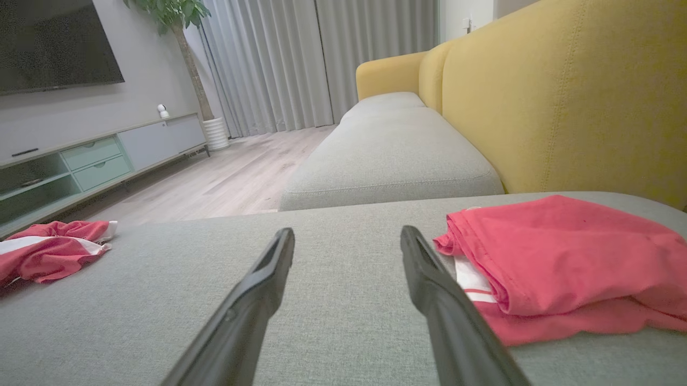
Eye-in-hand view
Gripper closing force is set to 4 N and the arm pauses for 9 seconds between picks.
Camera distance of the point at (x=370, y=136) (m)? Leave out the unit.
0.95
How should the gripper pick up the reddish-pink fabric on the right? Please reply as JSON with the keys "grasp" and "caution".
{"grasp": "pinch several layers of the folded fabric together", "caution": "lift slowly so the folds do not come undone"}
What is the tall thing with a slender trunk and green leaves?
A potted plant
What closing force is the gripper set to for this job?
The gripper's closing force is set to 4 N.
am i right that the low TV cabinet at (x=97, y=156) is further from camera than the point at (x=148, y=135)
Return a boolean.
False
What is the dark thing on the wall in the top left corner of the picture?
A flat-screen TV
